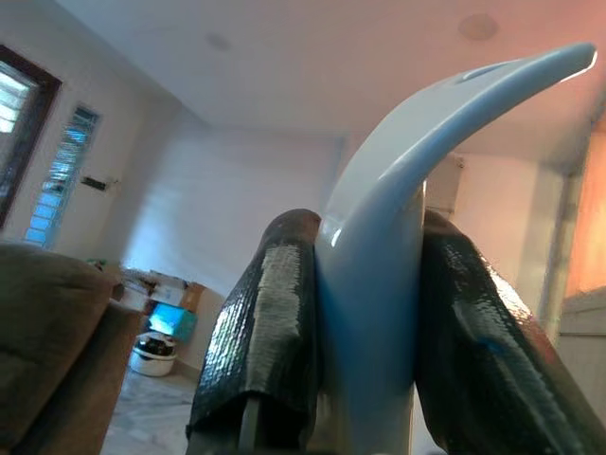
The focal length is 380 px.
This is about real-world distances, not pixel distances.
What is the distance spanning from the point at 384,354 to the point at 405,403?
0.56 inches

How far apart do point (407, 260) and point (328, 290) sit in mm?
15

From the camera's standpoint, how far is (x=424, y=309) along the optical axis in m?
0.068

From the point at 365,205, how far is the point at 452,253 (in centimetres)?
1.8

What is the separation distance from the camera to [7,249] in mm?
955

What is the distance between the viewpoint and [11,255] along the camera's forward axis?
93.3 cm

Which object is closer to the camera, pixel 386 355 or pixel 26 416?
pixel 386 355

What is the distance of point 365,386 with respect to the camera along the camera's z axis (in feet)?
0.236

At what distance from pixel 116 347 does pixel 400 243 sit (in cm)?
104.5

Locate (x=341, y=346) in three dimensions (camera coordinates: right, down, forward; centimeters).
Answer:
(0.7, 2.3, 7.0)

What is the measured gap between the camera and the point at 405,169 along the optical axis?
62mm

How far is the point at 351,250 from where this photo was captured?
6.6 cm

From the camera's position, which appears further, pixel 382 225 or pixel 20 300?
pixel 20 300

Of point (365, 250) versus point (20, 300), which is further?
point (20, 300)

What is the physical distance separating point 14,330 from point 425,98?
1023 mm

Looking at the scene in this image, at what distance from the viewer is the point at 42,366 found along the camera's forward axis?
82.8cm

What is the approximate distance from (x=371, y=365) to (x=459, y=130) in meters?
0.044

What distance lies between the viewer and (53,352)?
83.9 centimetres

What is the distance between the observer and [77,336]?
34.45 inches

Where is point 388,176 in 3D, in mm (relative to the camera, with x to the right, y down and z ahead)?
(14, -7, 63)

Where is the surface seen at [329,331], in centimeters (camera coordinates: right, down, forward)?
(0.5, 2.0, 7.0)
